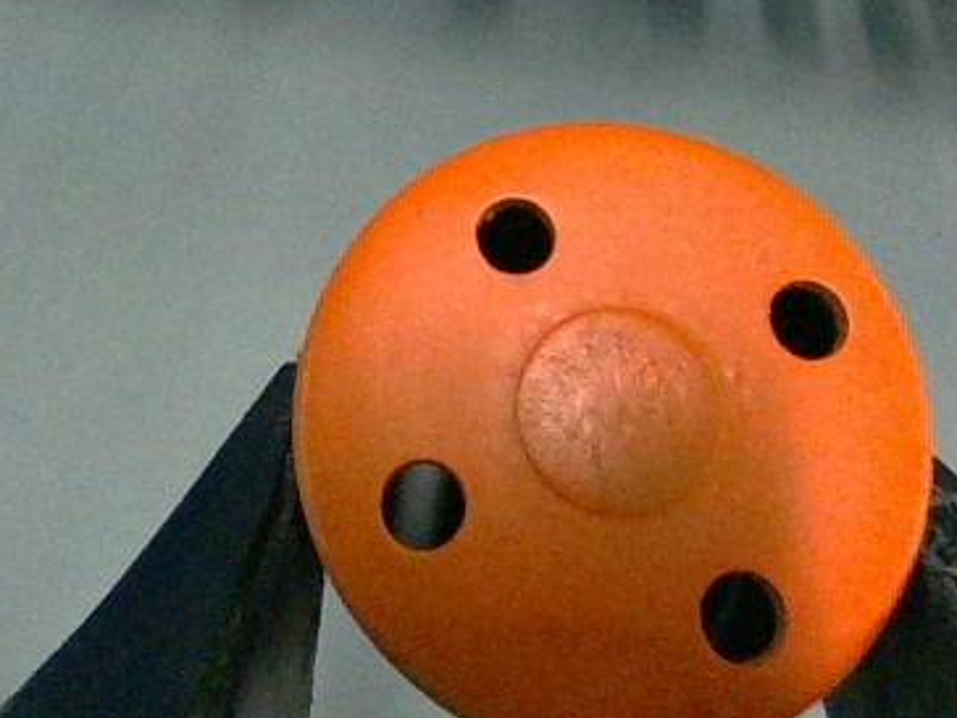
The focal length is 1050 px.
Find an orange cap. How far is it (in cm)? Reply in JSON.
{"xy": [611, 443], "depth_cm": 7.0}
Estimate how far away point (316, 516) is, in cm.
7.3
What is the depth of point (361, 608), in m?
0.071
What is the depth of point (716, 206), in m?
0.076
